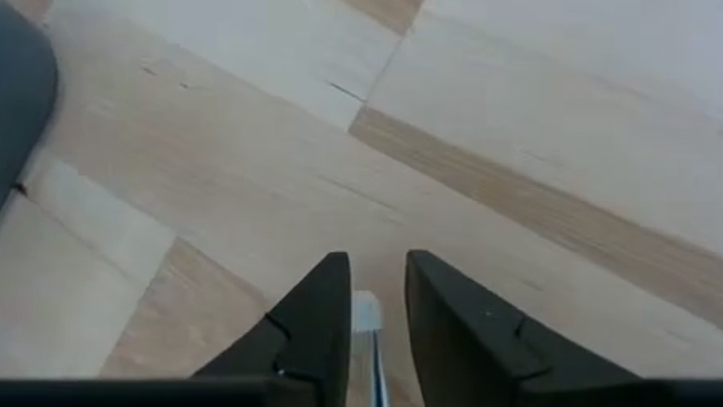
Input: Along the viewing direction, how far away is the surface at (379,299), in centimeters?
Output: About 12.3 centimeters.
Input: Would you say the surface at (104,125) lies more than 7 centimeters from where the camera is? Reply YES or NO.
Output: YES
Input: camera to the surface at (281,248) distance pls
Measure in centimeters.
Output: It's about 12.8 centimeters away.
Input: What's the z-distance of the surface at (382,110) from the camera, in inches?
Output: It's about 5.1 inches away.
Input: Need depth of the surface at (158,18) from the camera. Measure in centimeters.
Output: About 14.2 centimeters from the camera.
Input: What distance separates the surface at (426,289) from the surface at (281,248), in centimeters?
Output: About 5.1 centimeters apart.
